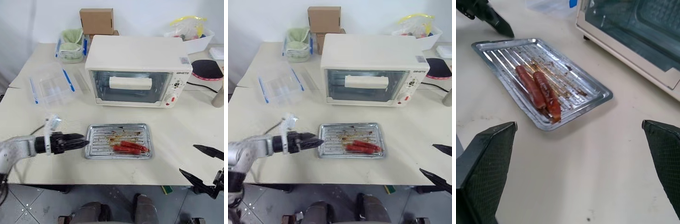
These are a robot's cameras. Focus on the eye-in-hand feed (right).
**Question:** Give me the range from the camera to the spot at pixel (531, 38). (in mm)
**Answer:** It's roughly 421 millimeters from the lens.

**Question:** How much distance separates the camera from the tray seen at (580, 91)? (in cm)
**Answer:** I'd estimate 31.3 centimeters.

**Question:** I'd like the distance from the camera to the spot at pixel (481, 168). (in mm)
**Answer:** 64 millimeters or so.

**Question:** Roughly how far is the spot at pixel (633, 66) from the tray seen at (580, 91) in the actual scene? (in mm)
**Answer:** 131 millimeters

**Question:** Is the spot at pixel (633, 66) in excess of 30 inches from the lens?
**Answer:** Nope

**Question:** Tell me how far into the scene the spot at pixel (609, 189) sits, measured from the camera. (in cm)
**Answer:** Looks like 20.7 centimeters.

